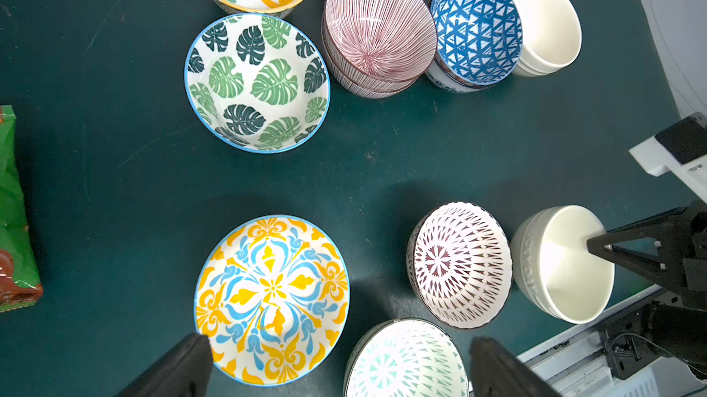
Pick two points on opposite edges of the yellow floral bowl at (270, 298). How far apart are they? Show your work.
Actual span: about 11.9 cm
Opposite edges: (235, 229), (310, 371)
Span in pixels = sqrt((310 - 235)^2 + (371 - 229)^2) = 161 px
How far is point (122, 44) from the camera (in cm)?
25.8
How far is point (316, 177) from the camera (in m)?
0.29
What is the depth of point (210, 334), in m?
0.20
